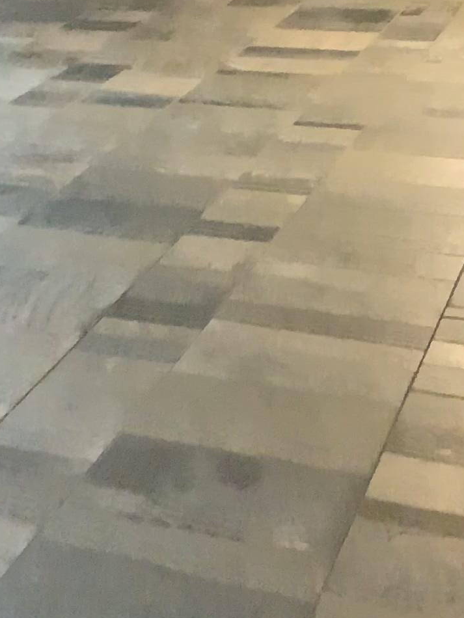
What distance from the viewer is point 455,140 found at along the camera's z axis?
3.75 meters

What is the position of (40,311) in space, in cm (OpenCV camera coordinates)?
(-54, 0, 297)

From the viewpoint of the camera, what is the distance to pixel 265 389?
2.55 metres

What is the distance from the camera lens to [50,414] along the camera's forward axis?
8.36 feet

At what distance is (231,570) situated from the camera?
2.05 m

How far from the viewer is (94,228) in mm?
3390

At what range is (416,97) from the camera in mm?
4179

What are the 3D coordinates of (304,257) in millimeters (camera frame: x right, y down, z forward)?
(216, -153, 3091)

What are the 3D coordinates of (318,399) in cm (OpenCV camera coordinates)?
(21, 21, 249)

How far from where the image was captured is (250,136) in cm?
396

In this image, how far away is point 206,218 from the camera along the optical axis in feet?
11.1

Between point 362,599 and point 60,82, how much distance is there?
3366 mm

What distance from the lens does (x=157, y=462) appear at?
7.71ft
